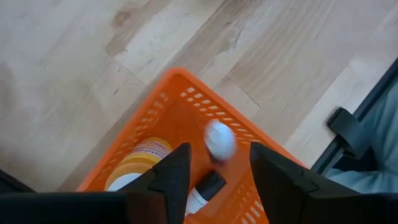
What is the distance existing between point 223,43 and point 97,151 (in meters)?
0.147

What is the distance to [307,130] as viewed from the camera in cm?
20.9

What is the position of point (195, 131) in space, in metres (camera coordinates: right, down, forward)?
(-0.004, 0.016, 0.184)

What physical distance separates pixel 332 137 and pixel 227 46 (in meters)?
0.148

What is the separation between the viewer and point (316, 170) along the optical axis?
0.707 feet

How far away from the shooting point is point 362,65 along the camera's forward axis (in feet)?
0.705

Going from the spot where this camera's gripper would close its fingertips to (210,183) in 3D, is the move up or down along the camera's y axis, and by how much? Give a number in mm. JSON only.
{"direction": "down", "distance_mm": 41}

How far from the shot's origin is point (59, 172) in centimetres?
16.9

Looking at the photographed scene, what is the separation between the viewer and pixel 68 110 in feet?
0.546

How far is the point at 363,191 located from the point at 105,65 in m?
0.648

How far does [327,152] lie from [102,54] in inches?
9.51

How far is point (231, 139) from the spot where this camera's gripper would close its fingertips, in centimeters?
7.0

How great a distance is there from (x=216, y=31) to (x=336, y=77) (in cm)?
13.7

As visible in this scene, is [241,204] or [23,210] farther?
[241,204]

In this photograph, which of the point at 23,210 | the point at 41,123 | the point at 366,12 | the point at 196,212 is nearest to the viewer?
the point at 23,210

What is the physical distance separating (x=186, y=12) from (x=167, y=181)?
15.8 centimetres

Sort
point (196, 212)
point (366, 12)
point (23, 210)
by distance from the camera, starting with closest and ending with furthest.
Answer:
point (23, 210), point (196, 212), point (366, 12)

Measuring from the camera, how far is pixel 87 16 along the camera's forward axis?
163 millimetres

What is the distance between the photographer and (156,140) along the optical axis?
16.4cm

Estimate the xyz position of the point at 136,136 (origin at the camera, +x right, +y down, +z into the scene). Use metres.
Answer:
(-0.047, 0.017, 0.148)

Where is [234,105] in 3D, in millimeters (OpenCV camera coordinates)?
(32, -9, 193)

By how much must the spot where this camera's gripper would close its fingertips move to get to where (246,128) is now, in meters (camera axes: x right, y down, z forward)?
(0.022, -0.009, 0.033)

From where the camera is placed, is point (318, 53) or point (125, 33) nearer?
point (125, 33)

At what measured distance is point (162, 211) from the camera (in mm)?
57

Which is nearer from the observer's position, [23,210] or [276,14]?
[23,210]

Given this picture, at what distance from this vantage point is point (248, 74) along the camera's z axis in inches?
7.58

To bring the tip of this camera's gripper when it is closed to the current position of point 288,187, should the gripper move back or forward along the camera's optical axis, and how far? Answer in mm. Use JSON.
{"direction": "back", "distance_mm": 42}
